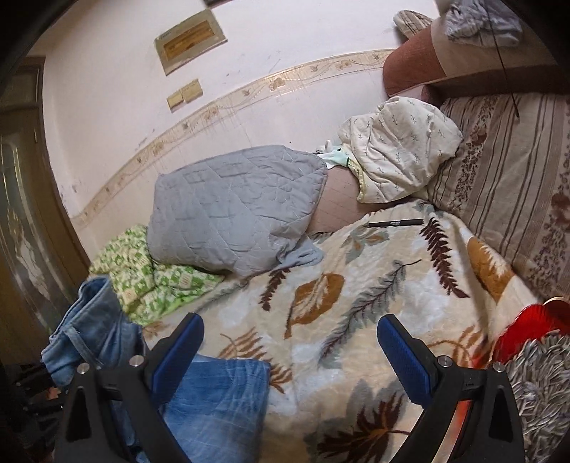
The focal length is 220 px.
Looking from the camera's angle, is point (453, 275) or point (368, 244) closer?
point (453, 275)

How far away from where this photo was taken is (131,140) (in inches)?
30.20

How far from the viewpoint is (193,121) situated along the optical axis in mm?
755

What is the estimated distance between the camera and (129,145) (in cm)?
77.8

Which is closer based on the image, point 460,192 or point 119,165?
point 460,192

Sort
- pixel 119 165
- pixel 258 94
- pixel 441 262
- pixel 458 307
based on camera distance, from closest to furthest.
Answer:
pixel 458 307, pixel 441 262, pixel 258 94, pixel 119 165

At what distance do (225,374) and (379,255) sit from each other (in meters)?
0.339

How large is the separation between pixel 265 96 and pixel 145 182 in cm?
67.8

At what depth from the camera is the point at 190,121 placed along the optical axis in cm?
75.4

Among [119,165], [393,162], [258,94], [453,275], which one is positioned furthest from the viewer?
[119,165]

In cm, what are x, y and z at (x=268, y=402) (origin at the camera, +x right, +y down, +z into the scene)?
(-2.4, 18.3, 21.8)

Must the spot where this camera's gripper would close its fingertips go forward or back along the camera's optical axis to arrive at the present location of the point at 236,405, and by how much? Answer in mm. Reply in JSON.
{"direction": "forward", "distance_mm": 63}

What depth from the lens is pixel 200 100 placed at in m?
0.717

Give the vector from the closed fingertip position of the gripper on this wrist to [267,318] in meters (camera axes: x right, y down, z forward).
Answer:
(-0.040, 0.084, 0.251)

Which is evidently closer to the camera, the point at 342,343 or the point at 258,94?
the point at 342,343

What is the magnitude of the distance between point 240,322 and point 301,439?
0.263m

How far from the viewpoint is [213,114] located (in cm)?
74.7

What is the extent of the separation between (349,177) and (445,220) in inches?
11.76

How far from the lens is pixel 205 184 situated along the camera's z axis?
58.7 centimetres

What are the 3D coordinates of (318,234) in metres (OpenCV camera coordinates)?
(0.082, -0.045, 0.607)

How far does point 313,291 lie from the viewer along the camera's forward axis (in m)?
0.385

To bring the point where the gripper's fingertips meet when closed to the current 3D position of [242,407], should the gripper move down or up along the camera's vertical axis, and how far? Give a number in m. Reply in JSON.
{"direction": "down", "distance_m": 0.131}

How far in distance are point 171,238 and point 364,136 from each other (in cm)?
64.4

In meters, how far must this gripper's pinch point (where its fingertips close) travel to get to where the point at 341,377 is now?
0.126

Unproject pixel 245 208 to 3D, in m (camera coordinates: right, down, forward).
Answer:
(-0.102, -0.101, 0.512)

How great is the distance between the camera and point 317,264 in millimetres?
467

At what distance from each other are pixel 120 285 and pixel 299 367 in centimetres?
60.6
